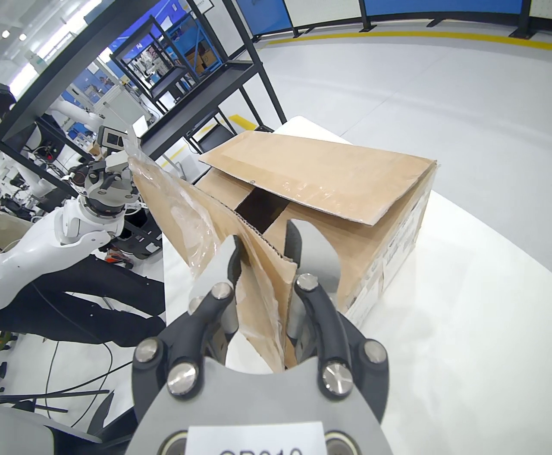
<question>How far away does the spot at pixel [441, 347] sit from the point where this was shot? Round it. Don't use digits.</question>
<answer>Twenty-four centimetres</answer>
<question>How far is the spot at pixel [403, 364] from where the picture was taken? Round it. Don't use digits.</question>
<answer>Twenty-five centimetres</answer>
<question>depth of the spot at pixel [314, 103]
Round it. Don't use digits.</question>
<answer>One hundred sixty-seven centimetres</answer>
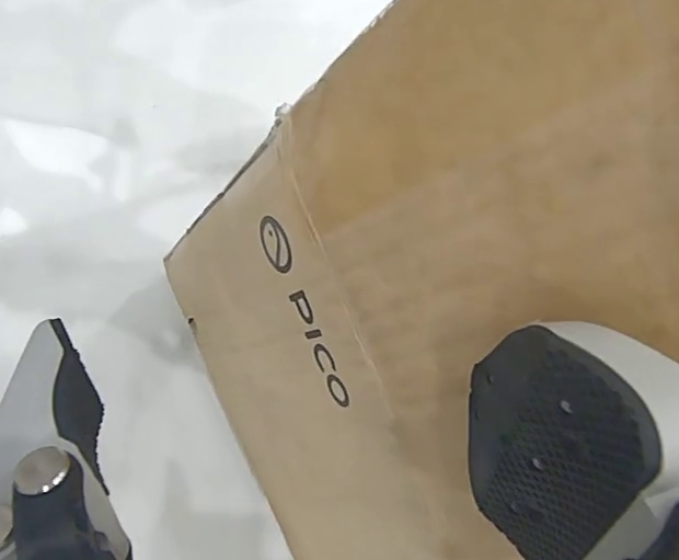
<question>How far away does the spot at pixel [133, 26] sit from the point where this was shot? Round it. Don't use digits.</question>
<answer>Thirty-three centimetres</answer>
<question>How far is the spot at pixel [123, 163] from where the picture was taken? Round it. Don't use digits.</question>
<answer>Thirty-one centimetres</answer>
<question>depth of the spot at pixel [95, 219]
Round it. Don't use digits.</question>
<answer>Thirty centimetres</answer>
